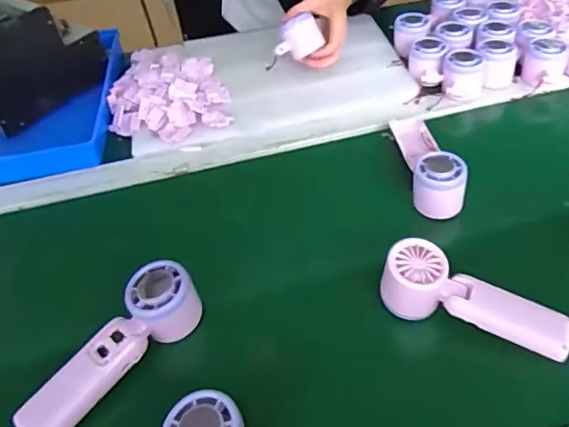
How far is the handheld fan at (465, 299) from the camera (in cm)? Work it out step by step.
Opposite edges: (381, 274), (568, 329)
Actual span ≈ 17.6 cm
Span in pixels = √((568 − 381)² + (329 − 274)²) = 195 px
Focal length ≈ 520 px
Distance = focal length × actual span / span in pixels = 520 × 17.6 / 195 = 46.9 cm
